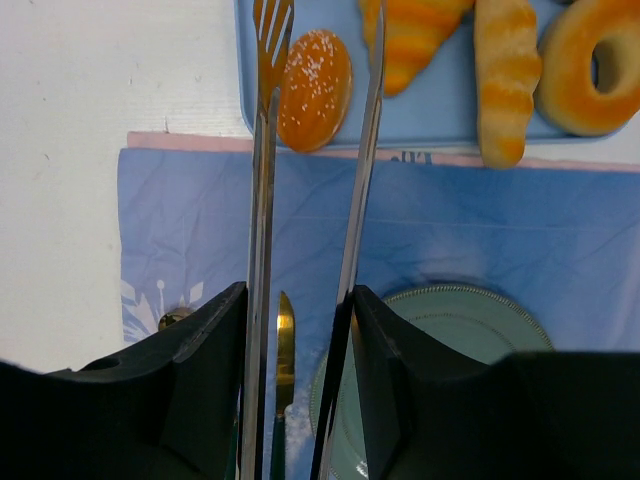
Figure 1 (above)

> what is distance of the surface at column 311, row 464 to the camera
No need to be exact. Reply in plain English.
359 mm from the camera.
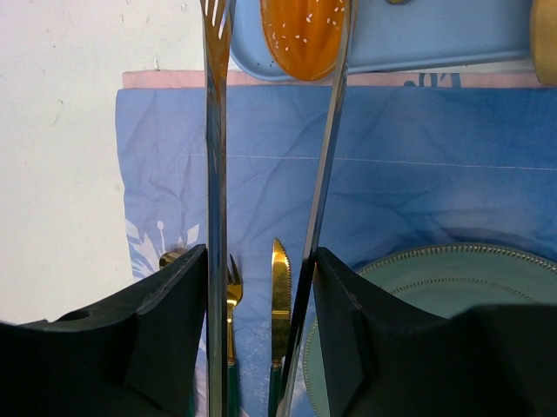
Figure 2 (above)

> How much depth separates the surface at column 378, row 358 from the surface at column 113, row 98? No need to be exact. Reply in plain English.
It's 211 mm farther away.
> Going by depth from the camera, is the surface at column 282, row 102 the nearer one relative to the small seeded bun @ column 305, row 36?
no
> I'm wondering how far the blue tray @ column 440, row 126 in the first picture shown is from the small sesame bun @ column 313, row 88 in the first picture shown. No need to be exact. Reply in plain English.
Roughly 113 mm in a straight line.
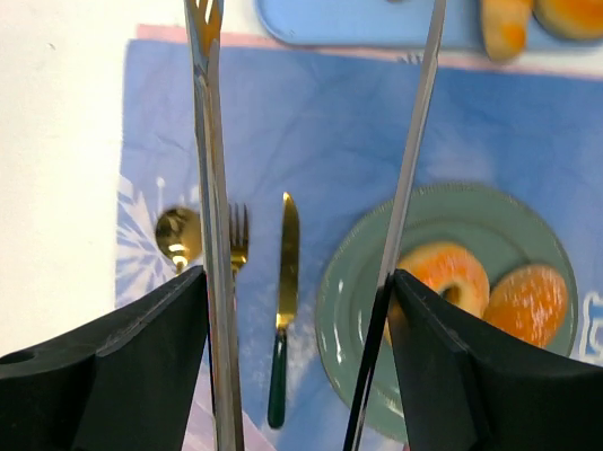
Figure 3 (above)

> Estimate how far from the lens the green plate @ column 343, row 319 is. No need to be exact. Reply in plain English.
I'd estimate 358 mm.
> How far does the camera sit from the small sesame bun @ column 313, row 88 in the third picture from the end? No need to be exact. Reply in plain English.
Depth: 254 mm.
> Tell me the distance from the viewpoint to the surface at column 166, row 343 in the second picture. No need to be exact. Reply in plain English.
Estimated at 93 mm.
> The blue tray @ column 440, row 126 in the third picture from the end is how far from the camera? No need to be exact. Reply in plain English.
I'd say 306 mm.
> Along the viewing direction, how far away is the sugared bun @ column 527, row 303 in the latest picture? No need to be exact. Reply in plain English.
Roughly 327 mm from the viewpoint.
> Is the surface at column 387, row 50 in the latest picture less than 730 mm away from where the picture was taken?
yes
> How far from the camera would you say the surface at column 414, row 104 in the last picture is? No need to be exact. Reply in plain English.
357 mm from the camera.
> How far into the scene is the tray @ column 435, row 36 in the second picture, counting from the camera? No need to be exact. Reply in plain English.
Roughly 202 mm.
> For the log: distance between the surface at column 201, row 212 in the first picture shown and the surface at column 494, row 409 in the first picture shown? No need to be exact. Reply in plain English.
I get 299 mm.
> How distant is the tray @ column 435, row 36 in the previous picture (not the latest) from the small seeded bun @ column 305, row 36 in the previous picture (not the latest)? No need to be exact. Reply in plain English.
Approximately 82 mm.
